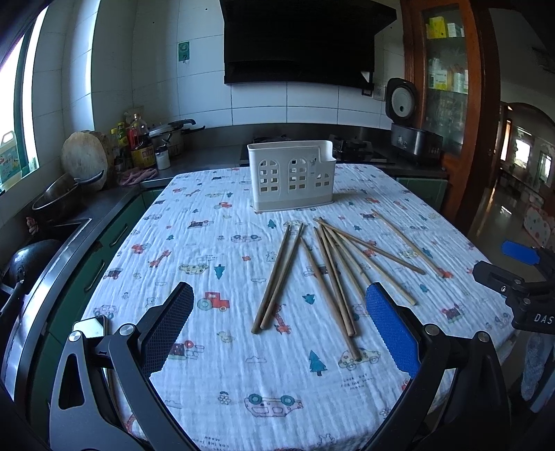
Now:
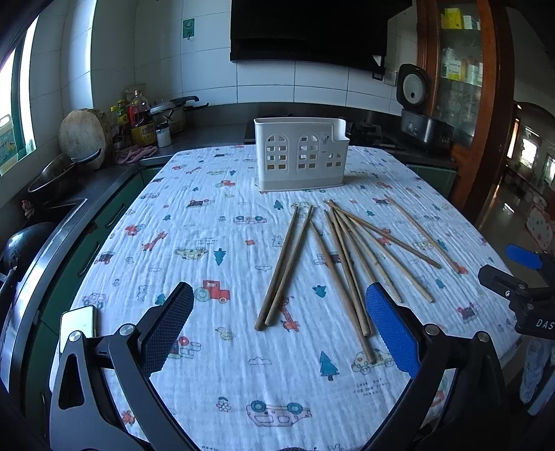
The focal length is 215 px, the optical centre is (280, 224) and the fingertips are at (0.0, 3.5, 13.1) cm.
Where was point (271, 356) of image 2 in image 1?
[266, 356]
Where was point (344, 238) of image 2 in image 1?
[332, 252]
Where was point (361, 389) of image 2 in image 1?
[348, 383]
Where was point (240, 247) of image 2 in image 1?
[237, 262]
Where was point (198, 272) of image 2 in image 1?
[201, 285]
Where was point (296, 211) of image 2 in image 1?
[287, 229]
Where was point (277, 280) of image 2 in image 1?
[270, 290]
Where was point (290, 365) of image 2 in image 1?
[283, 363]
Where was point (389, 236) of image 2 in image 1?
[375, 248]
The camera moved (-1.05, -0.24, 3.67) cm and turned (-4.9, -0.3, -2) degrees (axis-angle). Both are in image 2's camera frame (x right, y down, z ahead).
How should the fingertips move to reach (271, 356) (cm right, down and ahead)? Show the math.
Match in image 1: (266, 356)
Lens distortion: significant, but it mostly cancels in the depth
Without the rotation = (266, 356) rotated by (4.9, 0.3, 2) degrees = (264, 331)
Shift in y = 331 - 356 = -25 px
Pixels from centre = 331 - 224 = 107 px
Depth = (focal length × move down - pixels from centre × move ahead) / shift = (215 × (-0.24) - 107 × 3.67) / (-25) = (-51.6 - 392.69) / (-25) = -444.29 / (-25) = 17.8 cm
Right of the camera ≈ -0.9 cm
Down from the camera ≈ 12.8 cm
From the fingertips = (right, down, depth) - fingertips = (-0.9, 12.8, 17.8) - (0.0, 3.5, 13.1) = (-0.9, 9.3, 4.7) cm
If I closed now, would that point be between the fingertips? no
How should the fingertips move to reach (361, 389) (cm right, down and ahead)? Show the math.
Match in image 1: (348, 383)
Lens distortion: too large to triangulate
Depth ≈ 14.9 cm
Right of the camera ≈ 7.8 cm
Down from the camera ≈ 15.9 cm
From the fingertips = (right, down, depth) - fingertips = (7.8, 15.9, 14.9) - (0.0, 3.5, 13.1) = (7.8, 12.4, 1.8) cm
If I closed now, would that point be between the fingertips? no
